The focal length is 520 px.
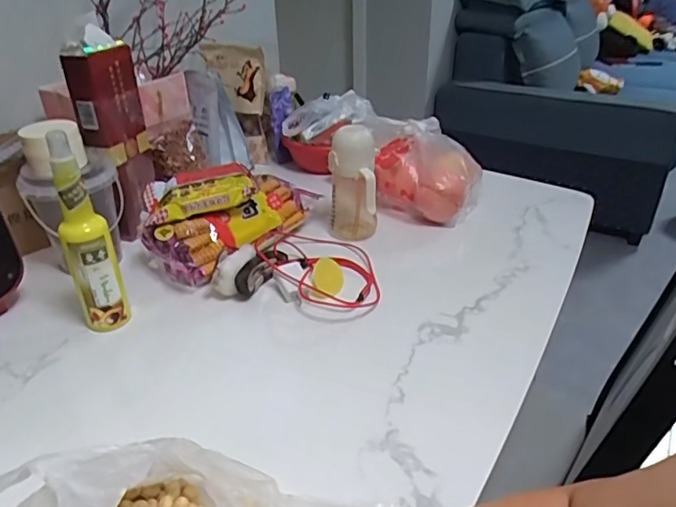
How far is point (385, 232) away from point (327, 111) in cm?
29.5

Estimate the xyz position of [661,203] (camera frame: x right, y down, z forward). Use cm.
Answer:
(135.0, -20.8, 217.5)

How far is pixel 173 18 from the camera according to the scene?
3.100ft

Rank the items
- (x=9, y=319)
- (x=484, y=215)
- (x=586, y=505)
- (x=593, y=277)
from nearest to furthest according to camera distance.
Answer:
(x=586, y=505)
(x=9, y=319)
(x=484, y=215)
(x=593, y=277)

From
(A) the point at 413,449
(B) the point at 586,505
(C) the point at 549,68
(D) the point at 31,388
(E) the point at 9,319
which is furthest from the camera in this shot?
(C) the point at 549,68

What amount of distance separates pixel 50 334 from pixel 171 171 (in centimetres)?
35.7

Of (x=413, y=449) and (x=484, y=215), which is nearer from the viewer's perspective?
(x=413, y=449)

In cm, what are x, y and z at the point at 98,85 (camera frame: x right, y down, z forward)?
(-33.6, -23.5, 73.1)

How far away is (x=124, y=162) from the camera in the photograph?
2.620 ft

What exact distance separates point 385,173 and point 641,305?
1.584m

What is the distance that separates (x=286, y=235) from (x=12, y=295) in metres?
0.381

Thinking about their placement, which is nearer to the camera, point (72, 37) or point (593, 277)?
point (72, 37)

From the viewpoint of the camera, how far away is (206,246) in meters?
0.727

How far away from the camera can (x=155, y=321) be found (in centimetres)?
65.3

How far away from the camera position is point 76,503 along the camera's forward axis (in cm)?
32.4

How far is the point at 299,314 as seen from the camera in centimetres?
66.6

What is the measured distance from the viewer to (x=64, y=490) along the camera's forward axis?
1.081 feet

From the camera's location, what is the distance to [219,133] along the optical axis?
99.4cm

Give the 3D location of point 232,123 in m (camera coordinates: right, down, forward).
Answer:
(-0.203, -0.251, 1.006)

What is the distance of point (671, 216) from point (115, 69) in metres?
2.350

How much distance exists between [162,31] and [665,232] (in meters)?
2.272

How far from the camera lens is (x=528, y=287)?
709 millimetres
